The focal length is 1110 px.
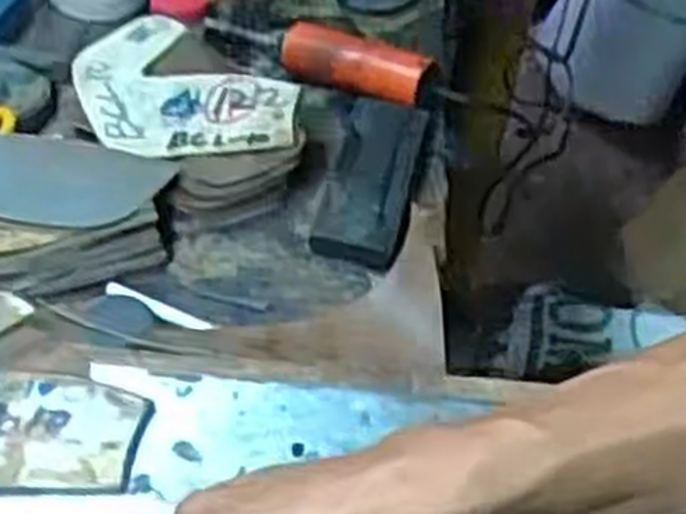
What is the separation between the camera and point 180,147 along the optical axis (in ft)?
2.25

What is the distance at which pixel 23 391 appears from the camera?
54.3 cm

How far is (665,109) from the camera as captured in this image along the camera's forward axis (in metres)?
2.29

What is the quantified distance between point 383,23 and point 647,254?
90.4 centimetres

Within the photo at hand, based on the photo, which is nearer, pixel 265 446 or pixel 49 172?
pixel 265 446

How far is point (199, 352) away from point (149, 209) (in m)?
0.10

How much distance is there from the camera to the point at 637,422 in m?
0.37

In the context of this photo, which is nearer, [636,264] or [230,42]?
[230,42]

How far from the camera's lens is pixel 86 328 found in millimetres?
586

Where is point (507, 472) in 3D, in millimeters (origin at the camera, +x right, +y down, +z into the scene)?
(53, 70, 369)

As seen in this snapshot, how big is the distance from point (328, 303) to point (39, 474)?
200 mm

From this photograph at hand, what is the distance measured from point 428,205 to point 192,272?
0.16m

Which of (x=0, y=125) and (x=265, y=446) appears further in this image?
(x=0, y=125)

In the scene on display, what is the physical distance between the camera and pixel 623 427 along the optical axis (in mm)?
373

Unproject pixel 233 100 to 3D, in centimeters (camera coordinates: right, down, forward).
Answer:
(-7.1, -10.1, 70.8)

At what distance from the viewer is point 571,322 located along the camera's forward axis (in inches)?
51.97

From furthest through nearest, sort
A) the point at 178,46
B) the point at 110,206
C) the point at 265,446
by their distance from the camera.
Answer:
the point at 178,46 > the point at 110,206 > the point at 265,446

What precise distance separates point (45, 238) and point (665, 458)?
0.37 m

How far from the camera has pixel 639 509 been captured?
378 mm

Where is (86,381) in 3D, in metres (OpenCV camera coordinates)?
(-0.129, 0.063, 0.549)

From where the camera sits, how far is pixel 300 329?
62.0cm

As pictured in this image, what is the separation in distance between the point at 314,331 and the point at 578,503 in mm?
263

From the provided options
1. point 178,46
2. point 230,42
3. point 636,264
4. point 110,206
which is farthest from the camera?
point 636,264
